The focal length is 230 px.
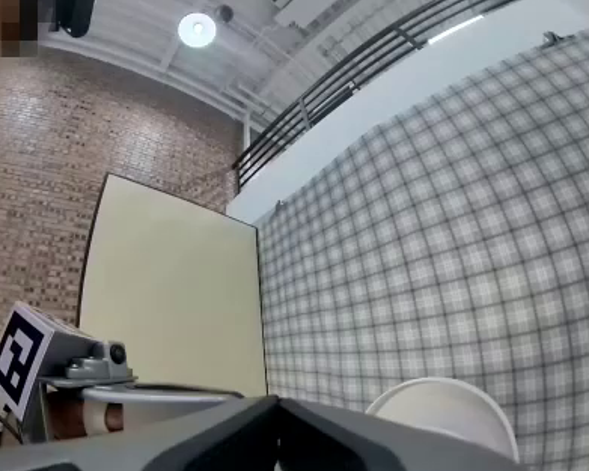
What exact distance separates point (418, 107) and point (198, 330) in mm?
1214

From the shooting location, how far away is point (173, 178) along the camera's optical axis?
2.65 m

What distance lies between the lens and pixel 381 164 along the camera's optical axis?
2.714 feet

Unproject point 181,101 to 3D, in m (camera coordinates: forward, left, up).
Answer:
(3.213, 1.698, 2.191)

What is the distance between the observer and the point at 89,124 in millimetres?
2014

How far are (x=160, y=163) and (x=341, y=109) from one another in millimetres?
2140

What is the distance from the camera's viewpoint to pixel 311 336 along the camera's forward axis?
88.4 centimetres

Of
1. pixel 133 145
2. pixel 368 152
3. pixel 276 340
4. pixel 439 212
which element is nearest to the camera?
pixel 439 212

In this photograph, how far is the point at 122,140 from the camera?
7.488 feet

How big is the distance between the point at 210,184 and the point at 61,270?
6.869 feet

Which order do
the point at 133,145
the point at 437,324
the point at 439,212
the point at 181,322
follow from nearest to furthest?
the point at 437,324 < the point at 439,212 < the point at 181,322 < the point at 133,145

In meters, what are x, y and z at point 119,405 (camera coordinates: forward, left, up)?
(0.088, 0.106, -0.098)

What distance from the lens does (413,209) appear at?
699mm

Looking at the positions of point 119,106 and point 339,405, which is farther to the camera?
point 119,106

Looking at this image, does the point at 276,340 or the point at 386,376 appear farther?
the point at 276,340

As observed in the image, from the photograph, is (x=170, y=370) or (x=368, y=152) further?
(x=368, y=152)

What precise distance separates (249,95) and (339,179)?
372.2 centimetres

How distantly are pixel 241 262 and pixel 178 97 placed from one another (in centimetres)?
349.5

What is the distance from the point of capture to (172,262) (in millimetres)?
873

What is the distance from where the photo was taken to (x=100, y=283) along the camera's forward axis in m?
0.62

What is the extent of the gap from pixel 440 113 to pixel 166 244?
1143 millimetres

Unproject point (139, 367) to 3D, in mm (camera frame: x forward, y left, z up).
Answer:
(601, 550, -449)

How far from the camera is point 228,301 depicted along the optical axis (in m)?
1.00
